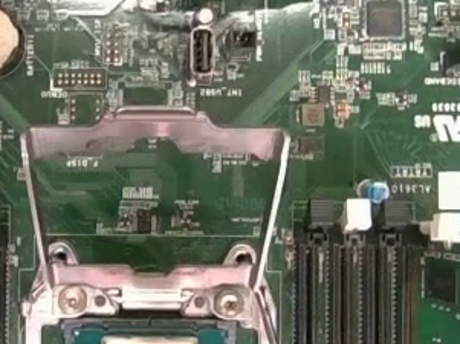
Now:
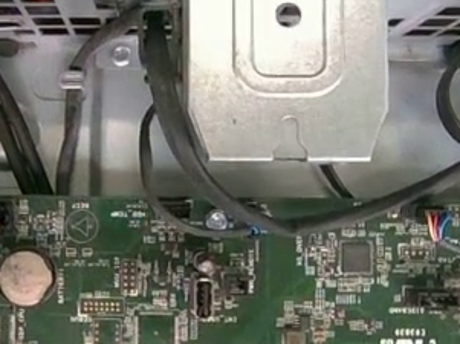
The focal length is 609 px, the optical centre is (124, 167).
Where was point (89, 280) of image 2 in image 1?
[64, 47]
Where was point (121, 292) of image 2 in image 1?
[103, 61]
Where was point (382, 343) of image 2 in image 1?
[417, 120]
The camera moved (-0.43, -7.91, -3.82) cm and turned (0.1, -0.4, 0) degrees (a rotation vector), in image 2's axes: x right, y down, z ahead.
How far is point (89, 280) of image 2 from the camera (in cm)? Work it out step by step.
In image 1: (64, 47)
Lens distortion: small
Corrected for the turn = (64, 47) rotated by (-0.1, 0.4, 0) degrees = (68, 48)
Shift in y = 48 - 280 = -232 px
Pixels from centre = 48 - 167 = -119 px
Depth = (focal length × move down - pixels from centre × move ahead) / shift = (609 × (-7.91) - (-119) × (-3.82)) / (-232) = (-4817.19 - 454.58) / (-232) = -5271.77 / (-232) = 22.7 cm
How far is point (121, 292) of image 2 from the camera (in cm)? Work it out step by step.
In image 1: (103, 61)
Lens distortion: small
Corrected for the turn = (103, 61) rotated by (-0.1, 0.4, 0) degrees = (107, 62)
Shift in y = 62 - 292 = -230 px
Pixels from centre = 62 - 167 = -105 px
Depth = (focal length × move down - pixels from centre × move ahead) / shift = (609 × (-7.91) - (-105) × (-3.82)) / (-230) = (-4817.19 - 401.1) / (-230) = -5218.29 / (-230) = 22.7 cm
